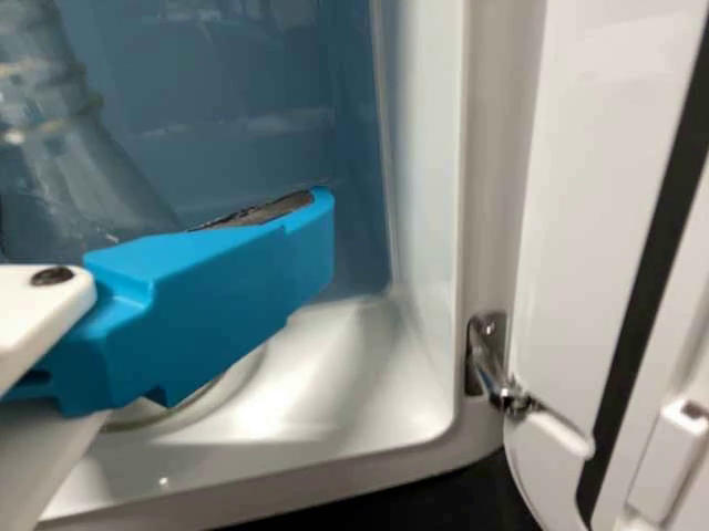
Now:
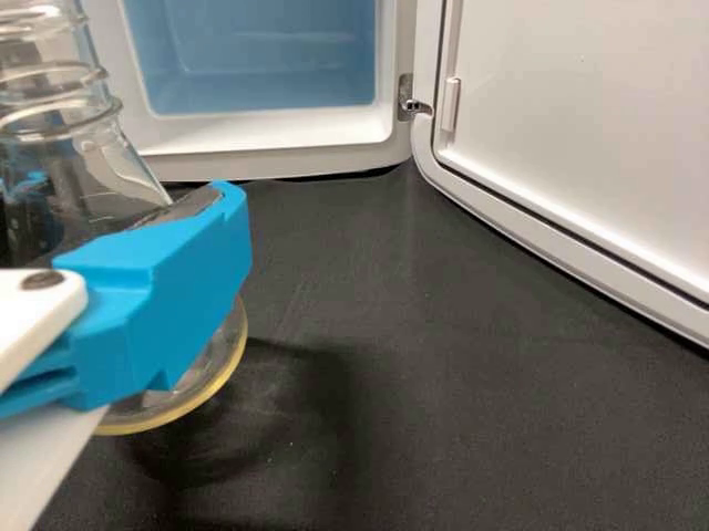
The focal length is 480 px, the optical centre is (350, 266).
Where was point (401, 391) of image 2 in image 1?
out of view
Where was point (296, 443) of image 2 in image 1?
out of view
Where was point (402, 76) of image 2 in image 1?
[479, 317]
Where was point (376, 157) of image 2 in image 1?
[418, 463]
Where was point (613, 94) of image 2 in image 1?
out of view
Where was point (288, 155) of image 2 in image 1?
[216, 491]
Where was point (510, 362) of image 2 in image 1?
out of view
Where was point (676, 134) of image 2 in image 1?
out of view
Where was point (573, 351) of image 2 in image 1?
out of view
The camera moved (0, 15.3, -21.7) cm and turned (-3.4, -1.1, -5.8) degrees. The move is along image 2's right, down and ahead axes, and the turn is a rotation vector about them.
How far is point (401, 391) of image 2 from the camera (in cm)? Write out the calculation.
Same point in image 1: out of view, so can't triangulate
Estimated depth ~ 22.4 cm
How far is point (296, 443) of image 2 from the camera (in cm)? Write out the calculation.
Same point in image 1: out of view, so can't triangulate
Estimated depth ~ 20.5 cm
